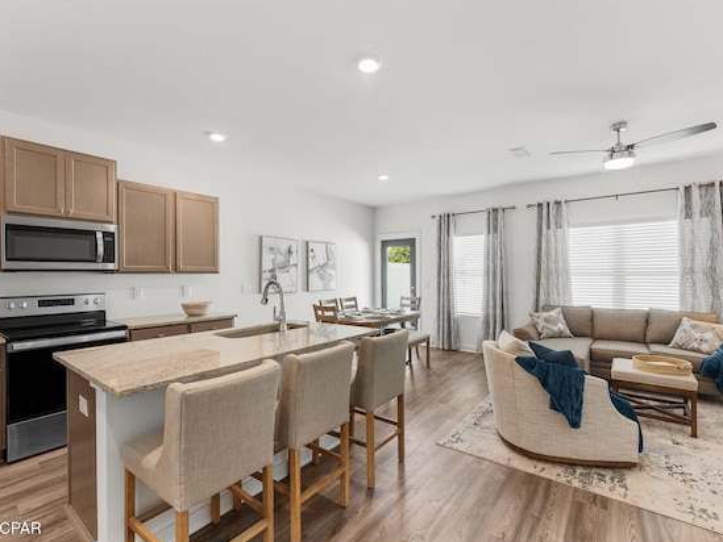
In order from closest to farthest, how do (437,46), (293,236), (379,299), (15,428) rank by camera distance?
(437,46) → (15,428) → (293,236) → (379,299)

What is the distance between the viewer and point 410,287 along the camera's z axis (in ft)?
23.8

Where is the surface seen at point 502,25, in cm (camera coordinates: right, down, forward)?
(79, -138, 206)

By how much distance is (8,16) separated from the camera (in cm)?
201

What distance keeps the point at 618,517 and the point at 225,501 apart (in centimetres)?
224

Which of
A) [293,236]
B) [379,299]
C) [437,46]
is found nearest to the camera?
[437,46]

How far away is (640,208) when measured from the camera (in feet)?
16.0

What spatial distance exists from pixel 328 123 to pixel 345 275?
3.70 meters

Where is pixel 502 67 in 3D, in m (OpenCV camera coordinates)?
(0.95, -1.37, 2.48)

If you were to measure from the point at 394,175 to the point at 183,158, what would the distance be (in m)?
2.67

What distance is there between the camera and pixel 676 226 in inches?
184

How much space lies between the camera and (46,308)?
324 cm

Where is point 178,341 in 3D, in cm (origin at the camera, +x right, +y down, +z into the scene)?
(-115, 44, 234)

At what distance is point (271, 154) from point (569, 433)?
3.91 meters

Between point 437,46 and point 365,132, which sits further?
point 365,132

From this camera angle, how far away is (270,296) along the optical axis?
17.3ft

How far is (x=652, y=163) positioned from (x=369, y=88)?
419cm

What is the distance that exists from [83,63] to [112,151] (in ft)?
4.90

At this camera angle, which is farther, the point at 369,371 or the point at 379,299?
the point at 379,299

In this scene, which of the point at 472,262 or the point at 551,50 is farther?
the point at 472,262

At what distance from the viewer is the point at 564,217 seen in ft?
17.6

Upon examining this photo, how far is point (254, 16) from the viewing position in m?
2.01

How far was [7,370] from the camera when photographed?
8.83ft
